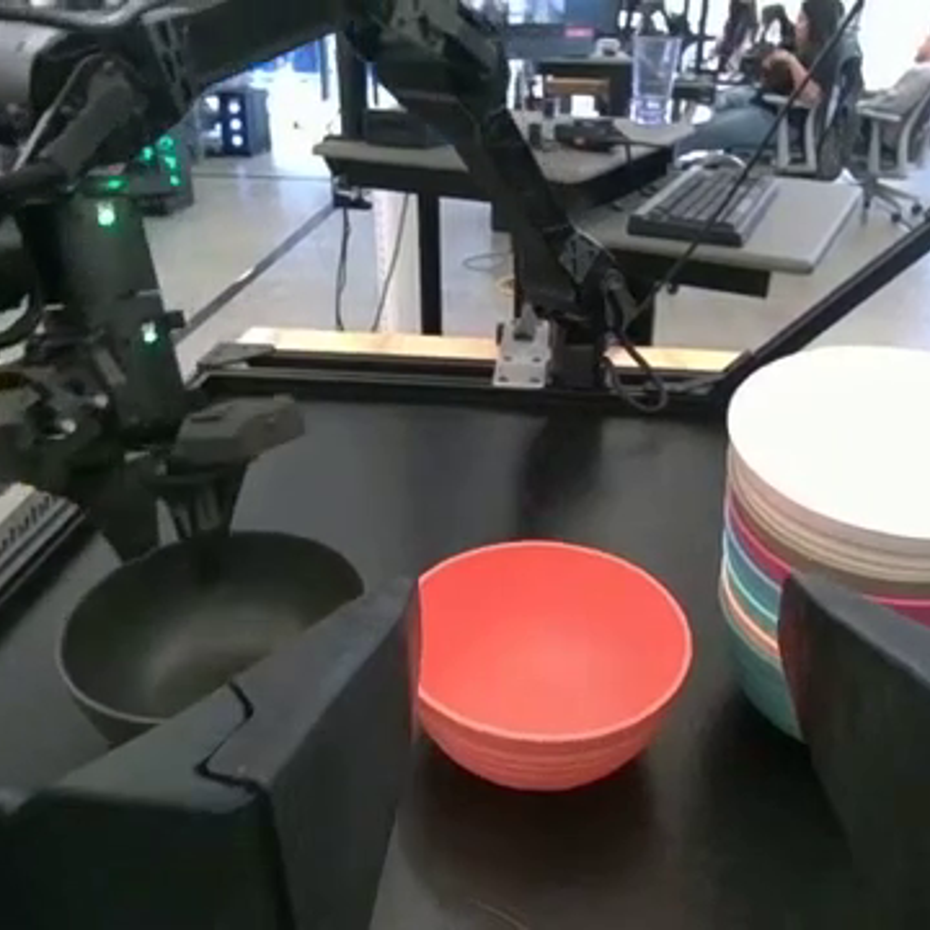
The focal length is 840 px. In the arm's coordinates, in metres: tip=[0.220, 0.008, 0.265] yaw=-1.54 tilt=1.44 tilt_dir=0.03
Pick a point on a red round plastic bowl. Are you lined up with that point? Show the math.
Red round plastic bowl: at (554, 657)
Going straight down, the gripper lands: below the picture
Gap right in the picture ~ 0.010 m
Gap up in the picture ~ 0.288 m
Picture right, in the arm's axes = (cos(yaw), sin(yaw)) = (cos(-1.54), sin(-1.54)) = (0.031, -1.000)
Picture up, in the arm's axes = (-sin(yaw), cos(yaw)) = (1.000, 0.031)
Move = gap right * picture right + gap up * picture up = 0.010 * (0.031, -1.000) + 0.288 * (1.000, 0.031) = (0.288, -0.001) m
Goal = tip + move = (0.220, 0.008) + (0.288, -0.001) = (0.508, 0.007) m
Distance to move = sqrt(0.288**2 + (-0.001)**2) = 0.288 m
Lined up (within 0.02 m)? 0.288 >= 0.02, so no
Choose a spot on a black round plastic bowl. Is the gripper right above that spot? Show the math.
Black round plastic bowl: at (200, 629)
Going straight down, the gripper lands: below the picture
Gap right in the picture ~ -0.198 m
Gap up in the picture ~ 0.301 m
Picture right, in the arm's axes = (cos(yaw), sin(yaw)) = (cos(-1.54), sin(-1.54)) = (0.031, -1.000)
Picture up, in the arm's axes = (-sin(yaw), cos(yaw)) = (1.000, 0.031)
Move = gap right * picture right + gap up * picture up = -0.198 * (0.031, -1.000) + 0.301 * (1.000, 0.031) = (0.295, 0.207) m
Goal = tip + move = (0.220, 0.008) + (0.295, 0.207) = (0.515, 0.215) m
Distance to move = sqrt(0.295**2 + 0.207**2) = 0.360 m
Lined up (within 0.02 m)? 0.360 >= 0.02, so no
